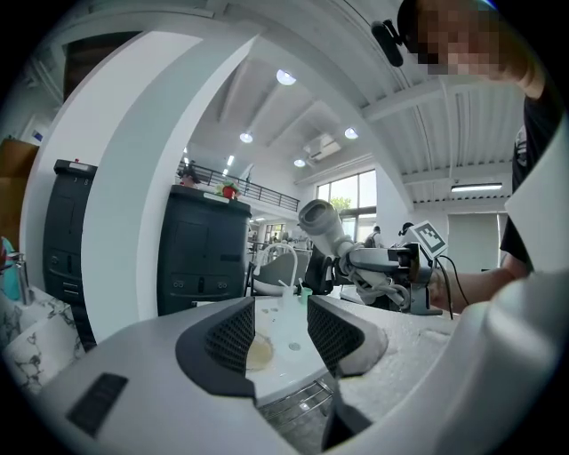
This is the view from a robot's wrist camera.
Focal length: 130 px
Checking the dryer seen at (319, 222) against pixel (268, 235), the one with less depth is the dryer seen at (319, 222).
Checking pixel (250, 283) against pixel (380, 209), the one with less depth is pixel (250, 283).
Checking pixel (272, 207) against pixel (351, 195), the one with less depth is pixel (351, 195).
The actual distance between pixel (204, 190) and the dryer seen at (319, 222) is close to 0.6 m.
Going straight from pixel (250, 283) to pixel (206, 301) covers 0.5 m.
